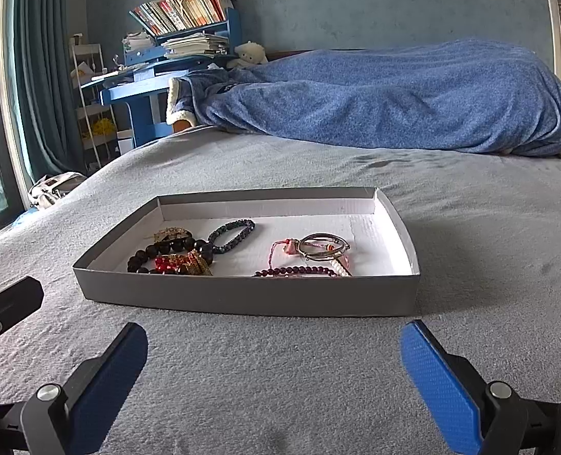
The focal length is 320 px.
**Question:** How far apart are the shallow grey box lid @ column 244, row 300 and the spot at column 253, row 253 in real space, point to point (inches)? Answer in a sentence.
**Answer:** The real-world distance between the shallow grey box lid @ column 244, row 300 and the spot at column 253, row 253 is approximately 3.8 inches.

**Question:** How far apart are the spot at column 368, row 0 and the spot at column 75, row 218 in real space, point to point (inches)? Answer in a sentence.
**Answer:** The real-world distance between the spot at column 368, row 0 and the spot at column 75, row 218 is approximately 68.9 inches.

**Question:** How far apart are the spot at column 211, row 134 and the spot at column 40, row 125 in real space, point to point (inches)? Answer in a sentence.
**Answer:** The real-world distance between the spot at column 211, row 134 and the spot at column 40, row 125 is approximately 54.1 inches.

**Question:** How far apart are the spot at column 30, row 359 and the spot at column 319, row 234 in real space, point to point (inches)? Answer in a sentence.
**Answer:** The real-world distance between the spot at column 30, row 359 and the spot at column 319, row 234 is approximately 11.8 inches.

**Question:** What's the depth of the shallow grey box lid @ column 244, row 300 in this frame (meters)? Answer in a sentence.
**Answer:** From where the picture was taken, the shallow grey box lid @ column 244, row 300 is about 0.226 meters away.

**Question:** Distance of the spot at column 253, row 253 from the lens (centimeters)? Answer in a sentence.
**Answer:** The spot at column 253, row 253 appears at a camera distance of 32.0 centimeters.

